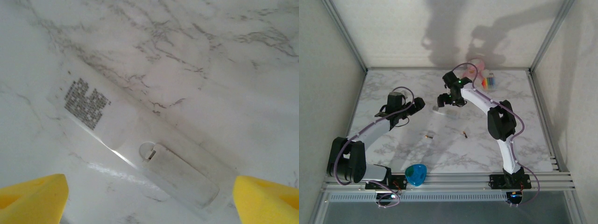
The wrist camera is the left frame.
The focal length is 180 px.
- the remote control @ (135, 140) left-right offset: 0.012m to the left
